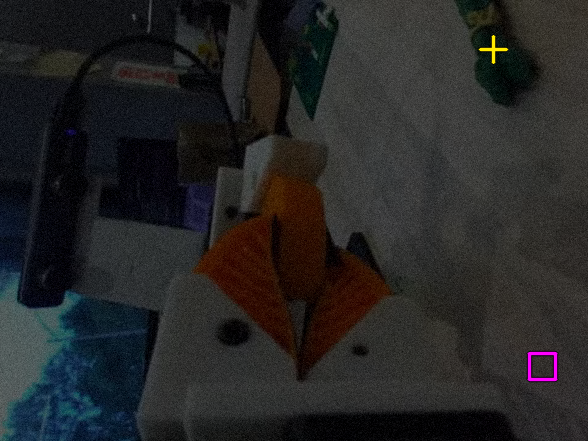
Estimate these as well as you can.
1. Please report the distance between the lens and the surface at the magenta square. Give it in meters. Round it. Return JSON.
{"result_m": 0.3}
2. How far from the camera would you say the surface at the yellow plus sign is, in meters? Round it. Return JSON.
{"result_m": 0.3}
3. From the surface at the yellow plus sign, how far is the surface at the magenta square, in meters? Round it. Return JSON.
{"result_m": 0.2}
